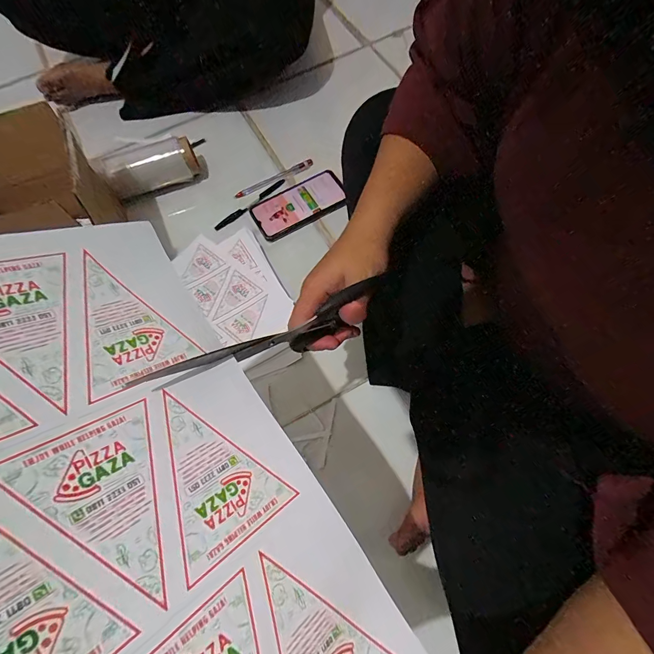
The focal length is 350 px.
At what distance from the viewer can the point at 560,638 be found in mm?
191

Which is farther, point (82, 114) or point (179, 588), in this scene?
point (82, 114)

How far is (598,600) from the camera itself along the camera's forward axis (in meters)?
0.203

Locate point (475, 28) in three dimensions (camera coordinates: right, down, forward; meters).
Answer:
(0.117, -0.236, 0.280)

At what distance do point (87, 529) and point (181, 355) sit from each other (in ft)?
0.287

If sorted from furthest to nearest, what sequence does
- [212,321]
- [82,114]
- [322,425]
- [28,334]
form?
[82,114]
[212,321]
[322,425]
[28,334]

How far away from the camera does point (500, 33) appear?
11.06 inches

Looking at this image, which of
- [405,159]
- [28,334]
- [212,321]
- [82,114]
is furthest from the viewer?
[82,114]

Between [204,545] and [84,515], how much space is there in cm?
5.1

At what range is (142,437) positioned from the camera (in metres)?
0.170

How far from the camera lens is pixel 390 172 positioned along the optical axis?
0.310m

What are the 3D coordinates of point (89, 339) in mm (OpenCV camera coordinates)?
(-120, 6, 180)

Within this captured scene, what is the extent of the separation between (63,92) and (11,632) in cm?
89.3

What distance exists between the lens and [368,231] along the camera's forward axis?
0.953 feet

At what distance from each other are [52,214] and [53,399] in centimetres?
58.5

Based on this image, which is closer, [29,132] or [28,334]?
[28,334]

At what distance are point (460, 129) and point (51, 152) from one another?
1.839 ft

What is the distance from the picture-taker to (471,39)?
28.5 centimetres

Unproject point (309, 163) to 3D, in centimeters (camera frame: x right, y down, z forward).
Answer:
(-3.2, -29.7, 64.4)

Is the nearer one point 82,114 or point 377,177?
point 377,177

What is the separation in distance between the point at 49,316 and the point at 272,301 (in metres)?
0.362

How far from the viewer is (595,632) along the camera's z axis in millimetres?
188

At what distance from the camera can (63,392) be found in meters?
0.163
